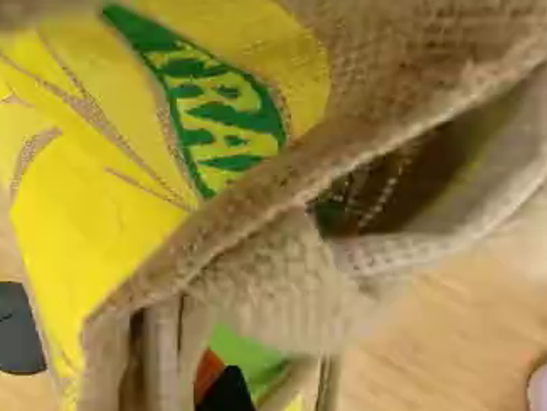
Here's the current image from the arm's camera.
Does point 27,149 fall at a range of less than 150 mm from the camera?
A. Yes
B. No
B
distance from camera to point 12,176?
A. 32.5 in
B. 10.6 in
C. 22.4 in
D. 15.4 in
B
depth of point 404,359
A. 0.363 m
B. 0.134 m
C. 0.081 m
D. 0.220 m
A
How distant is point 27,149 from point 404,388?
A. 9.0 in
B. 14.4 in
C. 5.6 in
B
